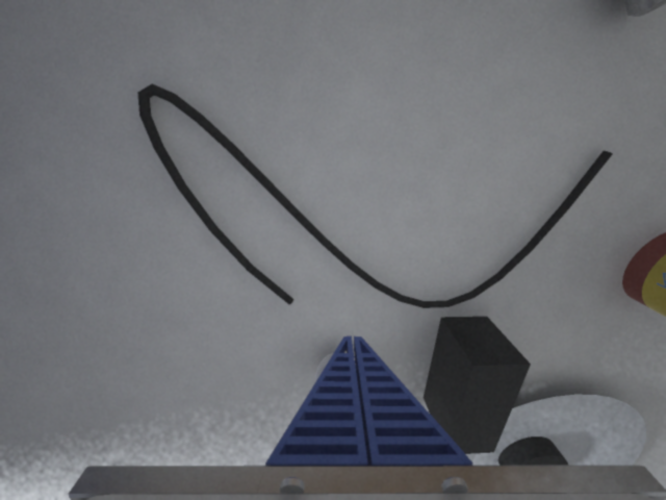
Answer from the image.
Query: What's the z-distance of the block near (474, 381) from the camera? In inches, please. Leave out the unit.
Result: 7.4
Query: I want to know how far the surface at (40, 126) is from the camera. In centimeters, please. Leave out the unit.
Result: 15.7
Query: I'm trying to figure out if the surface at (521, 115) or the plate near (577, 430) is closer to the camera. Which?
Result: surface at (521, 115)
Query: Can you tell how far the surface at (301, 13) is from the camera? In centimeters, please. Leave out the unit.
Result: 14.4
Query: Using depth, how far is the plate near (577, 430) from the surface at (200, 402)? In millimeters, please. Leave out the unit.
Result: 387
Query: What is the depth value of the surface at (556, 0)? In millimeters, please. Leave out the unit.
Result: 148
